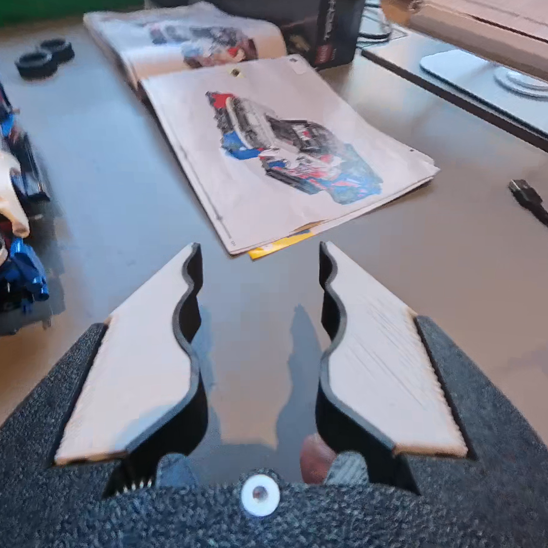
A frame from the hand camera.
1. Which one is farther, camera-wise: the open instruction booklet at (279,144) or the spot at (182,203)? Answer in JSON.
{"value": "open instruction booklet at (279,144)"}
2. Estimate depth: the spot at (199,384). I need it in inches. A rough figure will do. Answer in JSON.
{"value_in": 3}
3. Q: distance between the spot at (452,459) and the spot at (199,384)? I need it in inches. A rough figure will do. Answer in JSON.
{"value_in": 2}
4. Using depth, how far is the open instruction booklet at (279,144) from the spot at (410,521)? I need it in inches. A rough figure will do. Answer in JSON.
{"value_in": 12}
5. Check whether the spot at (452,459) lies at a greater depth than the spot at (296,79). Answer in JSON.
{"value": false}
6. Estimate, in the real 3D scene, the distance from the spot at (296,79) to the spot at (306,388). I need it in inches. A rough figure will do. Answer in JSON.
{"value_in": 13}
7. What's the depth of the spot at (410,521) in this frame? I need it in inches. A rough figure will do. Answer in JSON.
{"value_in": 2}
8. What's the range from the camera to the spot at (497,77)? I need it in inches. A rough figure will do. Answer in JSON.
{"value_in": 16}
